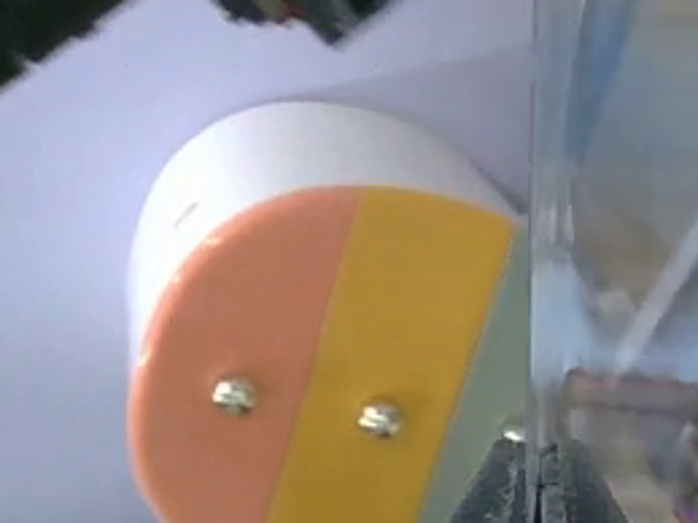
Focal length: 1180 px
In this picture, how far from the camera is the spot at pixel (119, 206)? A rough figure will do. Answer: 0.70 metres.
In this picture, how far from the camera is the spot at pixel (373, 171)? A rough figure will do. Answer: 0.58 metres.
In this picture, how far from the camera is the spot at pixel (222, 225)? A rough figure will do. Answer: 0.56 metres.
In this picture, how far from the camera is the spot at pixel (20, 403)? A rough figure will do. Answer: 0.73 metres.
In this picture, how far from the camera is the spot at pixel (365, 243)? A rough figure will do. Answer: 0.57 metres.
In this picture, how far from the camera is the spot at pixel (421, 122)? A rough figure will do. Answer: 0.72 metres.
